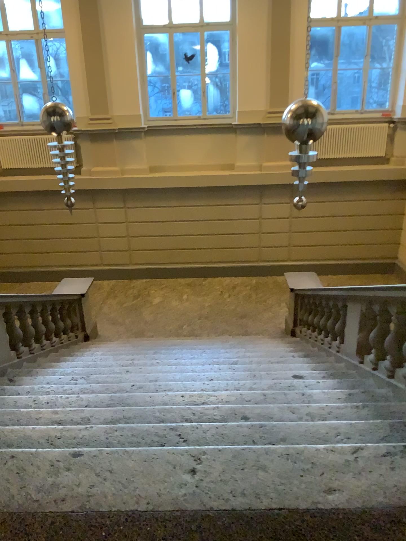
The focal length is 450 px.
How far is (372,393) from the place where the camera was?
9.86ft

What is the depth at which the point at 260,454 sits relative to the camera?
80.9 inches

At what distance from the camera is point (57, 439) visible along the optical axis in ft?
7.50

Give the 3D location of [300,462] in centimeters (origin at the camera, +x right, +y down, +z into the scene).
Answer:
(43, 88, 198)

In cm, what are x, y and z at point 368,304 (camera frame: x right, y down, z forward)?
(139, 33, 375)

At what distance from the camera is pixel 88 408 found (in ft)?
9.39

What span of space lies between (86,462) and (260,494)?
78cm

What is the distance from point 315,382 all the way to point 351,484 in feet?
5.13

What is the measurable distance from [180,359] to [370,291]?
82.7 inches

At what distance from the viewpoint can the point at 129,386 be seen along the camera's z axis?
3.48m

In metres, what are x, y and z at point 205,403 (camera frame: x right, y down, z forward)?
(0.02, 0.91, 2.94)

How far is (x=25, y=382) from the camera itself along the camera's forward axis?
3.67m

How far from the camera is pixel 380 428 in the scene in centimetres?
233

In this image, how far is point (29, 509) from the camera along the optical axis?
178 cm

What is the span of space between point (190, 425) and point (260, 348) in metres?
2.59

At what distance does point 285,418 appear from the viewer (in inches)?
100.0
